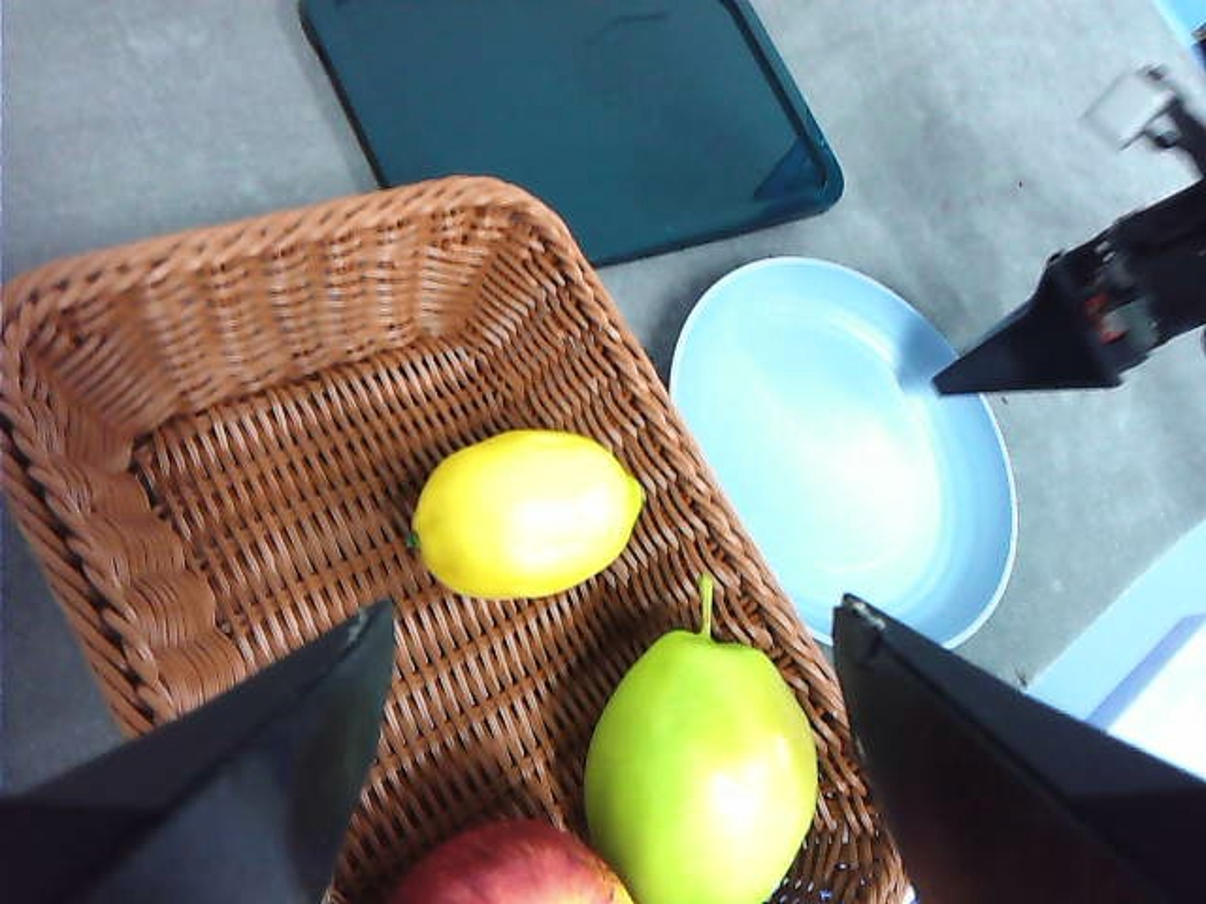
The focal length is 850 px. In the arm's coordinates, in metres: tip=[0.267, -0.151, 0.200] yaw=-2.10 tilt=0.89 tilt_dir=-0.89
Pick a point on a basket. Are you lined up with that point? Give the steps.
Basket: pixel (245, 321)
Spot straight below the gripper: (396, 759)
Gap right in the picture ≈ -0.070 m
Gap up in the picture ≈ 0.132 m
Picture right, in the arm's axes = (cos(yaw), sin(yaw)) = (cos(-2.10), sin(-2.10)) = (-0.505, -0.863)
Picture up, in the arm's axes = (-sin(yaw), cos(yaw)) = (0.863, -0.505)
Move = gap right * picture right + gap up * picture up = -0.070 * (-0.505, -0.863) + 0.132 * (0.863, -0.505) = (0.149, -0.006) m
Goal = tip + move = (0.267, -0.151) + (0.149, -0.006) = (0.416, -0.157) m
Length of the move = sqrt(0.149^2 + (-0.006)^2) = 0.149 m
Lined up (within 0.02 m)? 0.149 >= 0.02, so no
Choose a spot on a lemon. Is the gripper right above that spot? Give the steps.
Lemon: pixel (528, 511)
Spot straight below the gripper: (396, 759)
Gap right in the picture ≈ 0.023 m
Gap up in the picture ≈ 0.069 m
Picture right, in the arm's axes = (cos(yaw), sin(yaw)) = (cos(-2.10), sin(-2.10)) = (-0.505, -0.863)
Picture up, in the arm's axes = (-sin(yaw), cos(yaw)) = (0.863, -0.505)
Move = gap right * picture right + gap up * picture up = 0.023 * (-0.505, -0.863) + 0.069 * (0.863, -0.505) = (0.048, -0.055) m
Goal = tip + move = (0.267, -0.151) + (0.048, -0.055) = (0.315, -0.206) m
Length of the move = sqrt(0.048^2 + (-0.055)^2) = 0.073 m
Lined up (within 0.02 m)? 0.073 >= 0.02, so no
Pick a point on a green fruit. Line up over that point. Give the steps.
Green fruit: pixel (701, 771)
Spot straight below the gripper: (396, 759)
Gap right in the picture ≈ 0.082 m
Gap up in the picture ≈ -0.007 m
Picture right, in the arm's axes = (cos(yaw), sin(yaw)) = (cos(-2.10), sin(-2.10)) = (-0.505, -0.863)
Picture up, in the arm's axes = (-sin(yaw), cos(yaw)) = (0.863, -0.505)
Move = gap right * picture right + gap up * picture up = 0.082 * (-0.505, -0.863) + (-0.007) * (0.863, -0.505) = (-0.047, -0.067) m
Goal = tip + move = (0.267, -0.151) + (-0.047, -0.067) = (0.220, -0.218) m
Length of the move = sqrt((-0.047)^2 + (-0.067)^2) = 0.082 m
Lined up to begin with (within 0.02 m)? 0.082 >= 0.02, so no
